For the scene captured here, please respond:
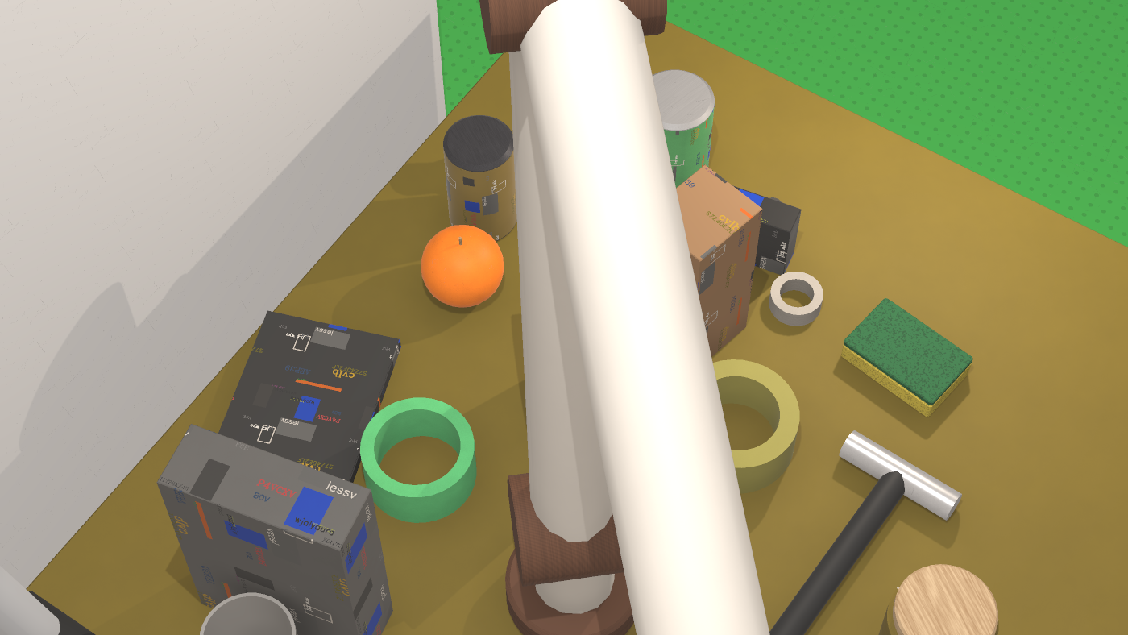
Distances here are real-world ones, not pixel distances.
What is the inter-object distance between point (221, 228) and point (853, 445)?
2.482ft

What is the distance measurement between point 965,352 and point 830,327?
0.13 meters

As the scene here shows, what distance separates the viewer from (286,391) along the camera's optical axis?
177.8cm

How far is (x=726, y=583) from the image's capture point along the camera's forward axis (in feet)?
3.23

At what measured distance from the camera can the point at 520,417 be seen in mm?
1778

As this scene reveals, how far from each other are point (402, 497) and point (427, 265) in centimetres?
23.7

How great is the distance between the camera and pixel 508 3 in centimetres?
103.8

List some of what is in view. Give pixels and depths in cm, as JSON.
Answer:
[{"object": "can", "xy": [481, 175], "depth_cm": 178.8}, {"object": "book", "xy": [311, 392], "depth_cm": 177.7}]

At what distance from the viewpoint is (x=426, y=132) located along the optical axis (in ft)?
7.99

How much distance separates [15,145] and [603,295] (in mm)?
869

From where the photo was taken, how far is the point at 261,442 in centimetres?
174.8

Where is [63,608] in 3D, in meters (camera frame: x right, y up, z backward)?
(-0.430, -0.250, -1.675)

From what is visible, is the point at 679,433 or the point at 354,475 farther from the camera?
the point at 354,475

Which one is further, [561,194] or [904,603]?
[904,603]

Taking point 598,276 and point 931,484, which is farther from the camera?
point 931,484

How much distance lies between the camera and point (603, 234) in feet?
3.34

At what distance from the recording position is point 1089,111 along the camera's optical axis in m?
2.80

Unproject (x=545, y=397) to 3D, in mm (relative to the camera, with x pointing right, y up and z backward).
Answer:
(-13, -56, -1372)
